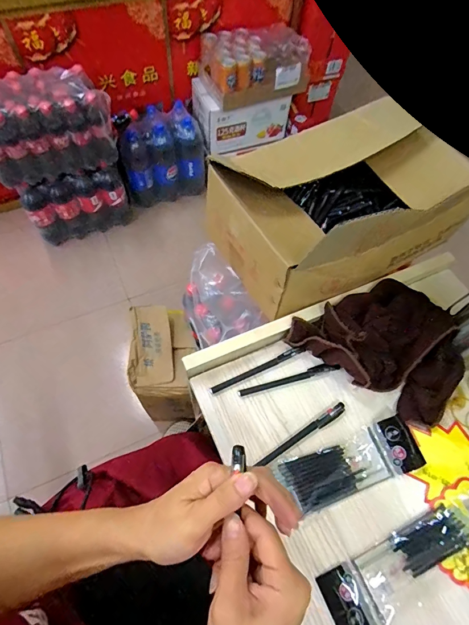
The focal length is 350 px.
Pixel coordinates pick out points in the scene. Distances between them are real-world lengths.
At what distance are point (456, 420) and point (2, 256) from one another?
1432mm

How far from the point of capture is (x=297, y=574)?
254mm

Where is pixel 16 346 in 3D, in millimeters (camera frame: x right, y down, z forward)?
(-733, 114, 1174)

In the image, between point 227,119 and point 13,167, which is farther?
point 227,119

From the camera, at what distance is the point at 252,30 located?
115.4 centimetres

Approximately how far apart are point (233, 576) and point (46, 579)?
0.508 feet

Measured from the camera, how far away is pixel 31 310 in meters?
1.274

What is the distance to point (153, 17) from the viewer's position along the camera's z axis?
1049mm

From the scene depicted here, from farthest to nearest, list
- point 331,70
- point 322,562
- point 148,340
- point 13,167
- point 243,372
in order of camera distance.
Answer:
point 331,70, point 13,167, point 148,340, point 243,372, point 322,562

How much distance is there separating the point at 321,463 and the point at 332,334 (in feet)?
0.525

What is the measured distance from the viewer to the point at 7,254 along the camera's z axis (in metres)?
1.261

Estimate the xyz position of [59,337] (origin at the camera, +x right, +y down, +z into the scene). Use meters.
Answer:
(-0.612, 0.089, 1.219)

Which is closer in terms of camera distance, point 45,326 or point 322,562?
point 322,562

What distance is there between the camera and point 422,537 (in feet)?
1.254

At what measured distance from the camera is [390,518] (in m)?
0.394

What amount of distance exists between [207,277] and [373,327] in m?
0.287

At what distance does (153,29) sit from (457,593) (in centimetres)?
144.4

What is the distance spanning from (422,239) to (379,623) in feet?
1.448

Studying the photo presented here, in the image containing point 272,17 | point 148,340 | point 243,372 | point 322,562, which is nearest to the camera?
point 322,562

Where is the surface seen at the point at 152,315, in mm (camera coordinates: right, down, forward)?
(-200, 8, 854)

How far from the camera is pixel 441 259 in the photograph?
0.536 meters

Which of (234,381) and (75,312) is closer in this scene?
(234,381)

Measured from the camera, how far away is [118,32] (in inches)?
41.26
